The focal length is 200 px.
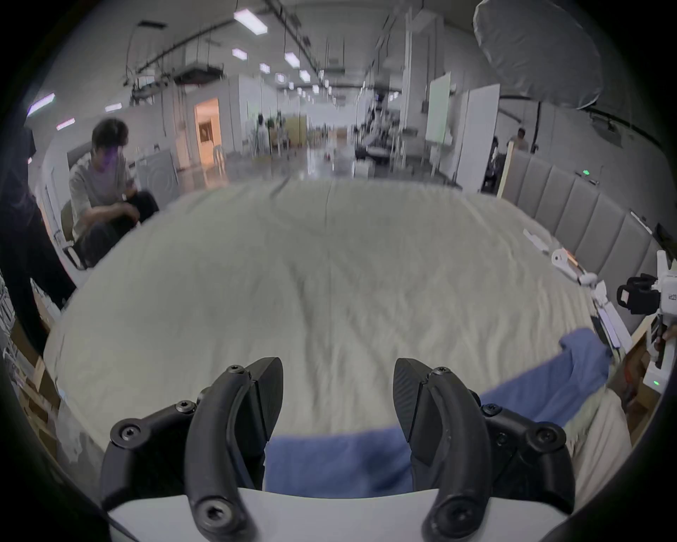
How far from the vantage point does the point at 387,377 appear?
0.726 ft

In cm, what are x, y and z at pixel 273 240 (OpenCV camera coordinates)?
(-15.3, -7.5, 45.4)

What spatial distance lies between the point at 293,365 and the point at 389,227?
0.42 meters

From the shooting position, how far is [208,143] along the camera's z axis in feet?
15.63

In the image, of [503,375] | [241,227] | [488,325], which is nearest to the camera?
[503,375]

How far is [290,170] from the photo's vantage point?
11.272 feet

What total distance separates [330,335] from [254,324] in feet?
0.38

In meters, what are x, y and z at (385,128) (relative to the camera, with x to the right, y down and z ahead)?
(0.907, -2.779, 3.201)

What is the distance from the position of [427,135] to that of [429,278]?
4443mm

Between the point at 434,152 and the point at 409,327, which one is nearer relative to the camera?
the point at 409,327

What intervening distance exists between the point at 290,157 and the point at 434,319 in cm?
533.5

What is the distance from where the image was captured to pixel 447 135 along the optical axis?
107.06 inches

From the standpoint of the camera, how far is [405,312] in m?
0.30

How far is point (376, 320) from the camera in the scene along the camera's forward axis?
0.950 ft

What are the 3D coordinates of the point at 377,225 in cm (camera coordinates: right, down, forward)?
(10.2, -12.4, 52.1)

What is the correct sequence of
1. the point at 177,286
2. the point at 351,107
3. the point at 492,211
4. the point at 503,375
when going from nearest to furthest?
the point at 503,375, the point at 177,286, the point at 492,211, the point at 351,107

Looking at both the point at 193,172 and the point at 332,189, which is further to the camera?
the point at 193,172

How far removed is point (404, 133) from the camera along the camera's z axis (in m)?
3.22

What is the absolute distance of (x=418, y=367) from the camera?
0.09 meters

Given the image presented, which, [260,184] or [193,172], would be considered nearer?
[260,184]

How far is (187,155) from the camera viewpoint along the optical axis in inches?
183.74

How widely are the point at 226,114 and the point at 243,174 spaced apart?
11.788 feet

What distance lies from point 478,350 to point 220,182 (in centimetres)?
418.0
